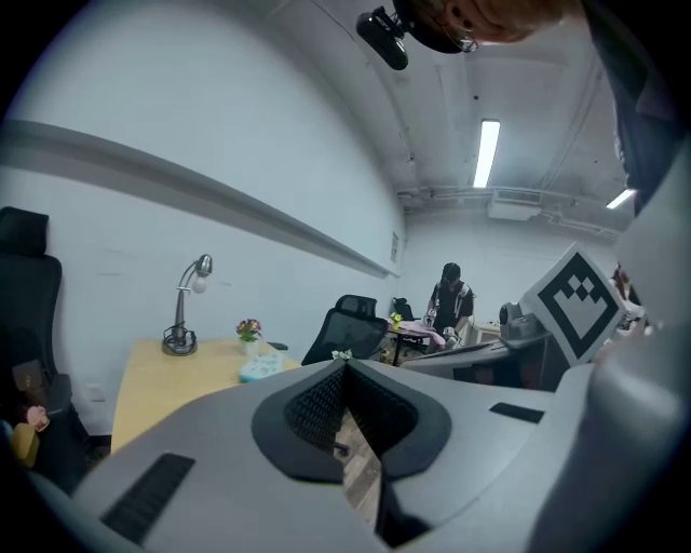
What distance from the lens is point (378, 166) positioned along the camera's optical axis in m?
2.209

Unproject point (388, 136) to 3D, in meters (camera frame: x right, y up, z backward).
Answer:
(0.597, 1.997, -1.825)

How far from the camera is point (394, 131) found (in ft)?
5.617

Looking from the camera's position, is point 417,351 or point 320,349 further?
point 417,351

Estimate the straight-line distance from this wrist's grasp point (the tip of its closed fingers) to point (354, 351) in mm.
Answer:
990

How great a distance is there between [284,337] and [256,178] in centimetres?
114.2

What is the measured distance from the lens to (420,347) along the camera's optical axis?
9.690 feet

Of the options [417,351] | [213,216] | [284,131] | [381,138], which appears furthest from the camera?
[417,351]

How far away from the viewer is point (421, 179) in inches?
105.00

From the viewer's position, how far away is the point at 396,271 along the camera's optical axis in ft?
10.765

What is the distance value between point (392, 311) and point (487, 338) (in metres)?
1.917

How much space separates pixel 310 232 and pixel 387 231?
5.597ft

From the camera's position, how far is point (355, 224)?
177.6 centimetres

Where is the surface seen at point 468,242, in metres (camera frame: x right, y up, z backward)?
(2.660, 0.784, -3.017)

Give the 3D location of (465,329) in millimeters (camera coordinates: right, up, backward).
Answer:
(2384, -1023, -2727)

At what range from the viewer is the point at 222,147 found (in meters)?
0.570

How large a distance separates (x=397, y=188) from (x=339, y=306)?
112.77 inches

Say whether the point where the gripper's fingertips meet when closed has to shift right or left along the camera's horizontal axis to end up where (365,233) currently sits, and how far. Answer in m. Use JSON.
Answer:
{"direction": "right", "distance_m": 0.241}

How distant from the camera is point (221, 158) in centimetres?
58.4

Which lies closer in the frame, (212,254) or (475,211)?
(212,254)

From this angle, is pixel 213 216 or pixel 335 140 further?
pixel 335 140

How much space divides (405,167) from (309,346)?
302.5 centimetres

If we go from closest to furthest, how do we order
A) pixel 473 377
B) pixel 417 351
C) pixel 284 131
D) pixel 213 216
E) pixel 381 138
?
pixel 473 377 → pixel 213 216 → pixel 284 131 → pixel 381 138 → pixel 417 351

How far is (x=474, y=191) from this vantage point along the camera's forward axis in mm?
2428

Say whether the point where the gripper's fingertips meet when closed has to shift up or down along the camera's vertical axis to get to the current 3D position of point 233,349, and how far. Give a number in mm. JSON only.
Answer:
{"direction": "down", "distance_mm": 262}

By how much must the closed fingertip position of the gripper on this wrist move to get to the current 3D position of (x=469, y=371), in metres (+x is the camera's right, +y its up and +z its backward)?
(0.079, -0.012, 0.020)

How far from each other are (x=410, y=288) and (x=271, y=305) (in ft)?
10.150
